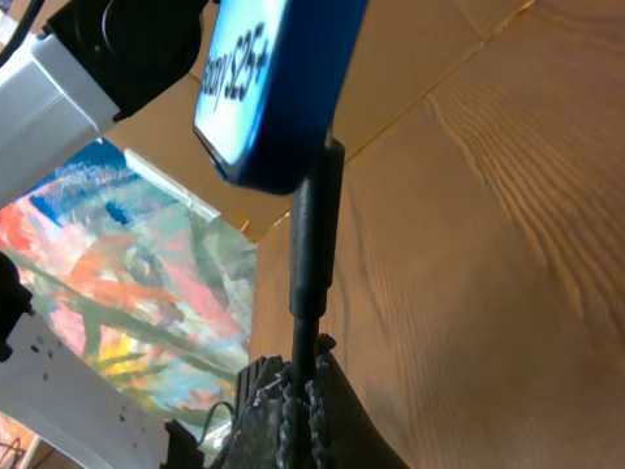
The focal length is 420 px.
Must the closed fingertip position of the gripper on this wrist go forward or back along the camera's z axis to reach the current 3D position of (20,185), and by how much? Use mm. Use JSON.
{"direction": "forward", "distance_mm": 143}

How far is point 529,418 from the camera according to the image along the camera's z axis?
0.343 metres

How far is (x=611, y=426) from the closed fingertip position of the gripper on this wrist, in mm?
314

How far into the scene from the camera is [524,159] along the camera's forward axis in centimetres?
50.3

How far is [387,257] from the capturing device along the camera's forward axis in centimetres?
58.5

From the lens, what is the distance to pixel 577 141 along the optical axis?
0.464 meters

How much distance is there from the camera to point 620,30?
1.669 feet

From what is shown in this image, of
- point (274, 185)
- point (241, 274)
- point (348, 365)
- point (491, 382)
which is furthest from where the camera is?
point (241, 274)

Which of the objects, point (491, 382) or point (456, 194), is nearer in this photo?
point (491, 382)

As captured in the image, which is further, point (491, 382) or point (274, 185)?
point (491, 382)

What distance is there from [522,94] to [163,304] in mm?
923

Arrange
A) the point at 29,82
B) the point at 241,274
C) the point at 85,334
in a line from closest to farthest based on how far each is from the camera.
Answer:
the point at 29,82
the point at 241,274
the point at 85,334

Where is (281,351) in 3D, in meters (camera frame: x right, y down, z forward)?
(-0.047, 0.176, 0.639)

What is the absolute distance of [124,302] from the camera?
108.3cm

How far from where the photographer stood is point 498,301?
1.389 feet

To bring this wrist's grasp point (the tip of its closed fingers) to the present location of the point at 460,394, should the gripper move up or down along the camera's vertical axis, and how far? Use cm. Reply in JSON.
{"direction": "down", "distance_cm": 11.3}

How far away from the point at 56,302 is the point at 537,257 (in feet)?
3.669

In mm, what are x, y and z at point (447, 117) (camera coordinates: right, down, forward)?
(210, -183, 672)

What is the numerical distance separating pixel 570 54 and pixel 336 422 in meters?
0.633

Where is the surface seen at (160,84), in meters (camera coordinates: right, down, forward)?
(-0.079, -0.079, 0.216)

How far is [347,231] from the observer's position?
2.286ft

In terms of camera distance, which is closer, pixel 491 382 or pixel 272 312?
pixel 491 382

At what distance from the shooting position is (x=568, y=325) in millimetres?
362

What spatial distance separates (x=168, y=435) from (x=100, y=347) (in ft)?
2.952

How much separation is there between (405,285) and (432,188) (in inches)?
6.06

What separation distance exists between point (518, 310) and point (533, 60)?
0.383m

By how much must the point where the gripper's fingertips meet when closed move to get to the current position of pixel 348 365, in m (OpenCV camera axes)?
(0.049, 0.126, 0.426)
